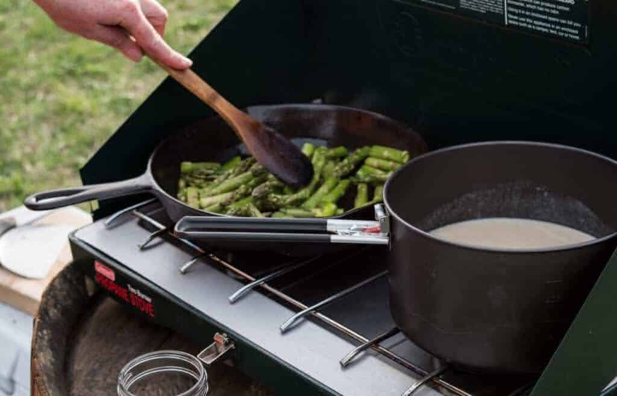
What's the straight distance from the metal latch at (216, 349) over to the cast iron skillet at (228, 147)?
Answer:
The actual distance between the metal latch at (216, 349) and the cast iron skillet at (228, 147) is close to 1.0 feet.
Actual length of the cast iron skillet at (228, 147), please.
Answer:
In the real world, the longest dimension of the cast iron skillet at (228, 147) is about 1.2 feet.
Give the depth of the wooden spoon relative to the camera.
Answer:
The picture puts the wooden spoon at a depth of 4.1 feet.
please estimate depth for the metal latch at (216, 349)
Answer:
The estimated depth of the metal latch at (216, 349) from the camera is 3.5 feet.
